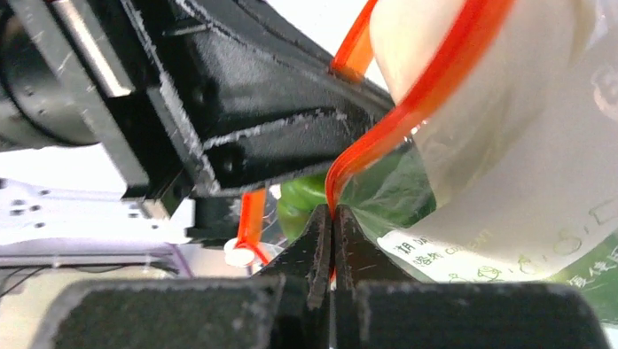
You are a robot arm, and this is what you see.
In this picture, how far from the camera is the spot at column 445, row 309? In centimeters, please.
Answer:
It's 3.3 cm away.
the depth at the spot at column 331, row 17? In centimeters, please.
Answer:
I'd estimate 56.6 cm.
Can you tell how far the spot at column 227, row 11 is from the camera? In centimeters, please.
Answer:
Looks like 12.1 cm.
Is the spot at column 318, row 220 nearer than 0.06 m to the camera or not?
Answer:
no
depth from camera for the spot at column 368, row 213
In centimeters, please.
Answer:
The camera is 13.8 cm from the spot at column 368, row 213.
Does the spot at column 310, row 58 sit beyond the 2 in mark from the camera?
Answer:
yes
